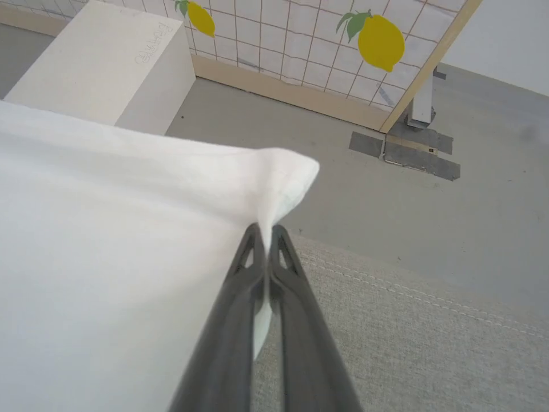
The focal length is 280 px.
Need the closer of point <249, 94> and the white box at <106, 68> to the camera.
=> The white box at <106, 68>.
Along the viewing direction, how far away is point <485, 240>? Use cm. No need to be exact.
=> 59 centimetres.
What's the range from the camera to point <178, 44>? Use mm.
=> 558 millimetres.
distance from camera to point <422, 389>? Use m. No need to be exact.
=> 0.16 metres.
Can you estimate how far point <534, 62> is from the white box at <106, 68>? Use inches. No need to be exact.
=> 34 inches.
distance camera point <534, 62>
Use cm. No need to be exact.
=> 61 centimetres.
